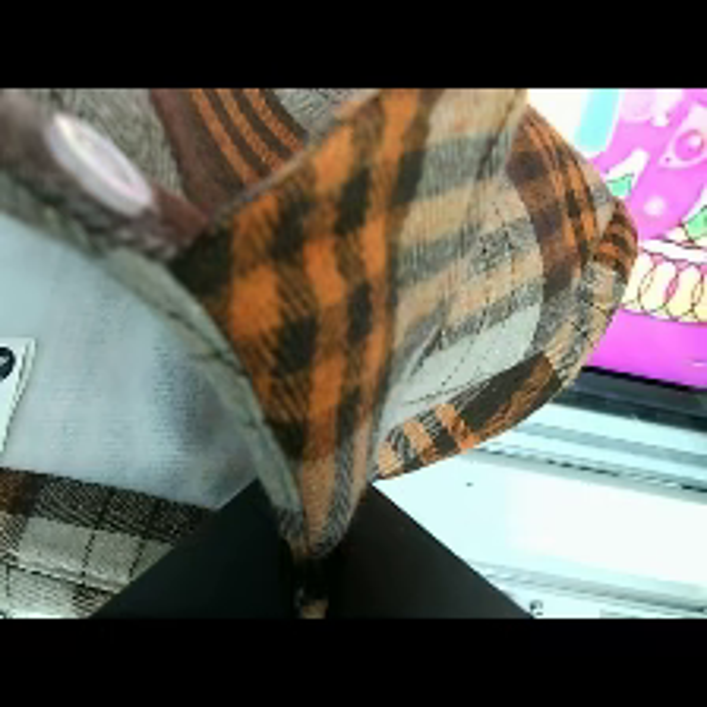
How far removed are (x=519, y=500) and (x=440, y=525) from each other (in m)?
0.05

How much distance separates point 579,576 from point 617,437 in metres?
0.10

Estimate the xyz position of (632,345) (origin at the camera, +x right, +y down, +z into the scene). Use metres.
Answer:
(0.183, -0.027, 0.407)

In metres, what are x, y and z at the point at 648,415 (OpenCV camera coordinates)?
(0.202, 0.013, 0.428)

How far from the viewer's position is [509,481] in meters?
0.45

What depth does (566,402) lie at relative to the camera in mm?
427

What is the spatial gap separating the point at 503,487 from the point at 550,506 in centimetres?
3.3

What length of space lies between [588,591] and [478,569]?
7.5 cm

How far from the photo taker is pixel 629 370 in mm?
413

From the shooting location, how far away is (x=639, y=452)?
43.8cm

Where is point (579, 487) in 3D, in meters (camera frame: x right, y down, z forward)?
(0.169, 0.059, 0.449)

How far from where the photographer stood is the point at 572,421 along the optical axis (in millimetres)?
432

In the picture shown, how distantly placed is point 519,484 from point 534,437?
33 mm

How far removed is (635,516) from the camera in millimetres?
455

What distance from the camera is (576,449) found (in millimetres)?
439

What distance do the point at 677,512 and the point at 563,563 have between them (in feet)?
0.25

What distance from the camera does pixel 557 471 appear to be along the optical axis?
0.45 metres

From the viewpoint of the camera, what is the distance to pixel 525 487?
450 millimetres
